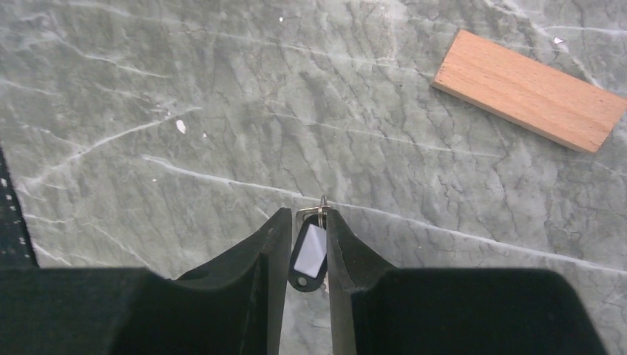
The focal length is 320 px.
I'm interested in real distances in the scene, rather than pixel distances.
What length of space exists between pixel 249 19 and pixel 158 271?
0.162m

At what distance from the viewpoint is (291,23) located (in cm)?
16.4

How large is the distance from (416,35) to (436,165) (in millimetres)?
64

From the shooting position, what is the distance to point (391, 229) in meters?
0.171

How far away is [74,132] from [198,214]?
9.6 cm

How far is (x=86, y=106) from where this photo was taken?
195 mm

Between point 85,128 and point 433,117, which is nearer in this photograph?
point 433,117

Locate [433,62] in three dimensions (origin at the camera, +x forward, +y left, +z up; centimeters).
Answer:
(15.5, -5.5, 5.5)

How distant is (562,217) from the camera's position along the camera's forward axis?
0.508ft

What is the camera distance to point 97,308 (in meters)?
0.031

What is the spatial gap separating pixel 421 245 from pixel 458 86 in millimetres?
82

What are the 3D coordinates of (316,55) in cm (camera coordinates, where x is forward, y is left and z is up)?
(16.4, 0.2, 6.2)

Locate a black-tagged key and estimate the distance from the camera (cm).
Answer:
(309, 251), 17.8 cm

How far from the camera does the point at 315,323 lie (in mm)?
189

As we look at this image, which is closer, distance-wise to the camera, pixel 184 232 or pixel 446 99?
pixel 446 99

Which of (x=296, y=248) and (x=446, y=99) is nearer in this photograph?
(x=446, y=99)

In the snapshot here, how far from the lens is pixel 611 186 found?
0.149m

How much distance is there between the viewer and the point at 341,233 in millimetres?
109
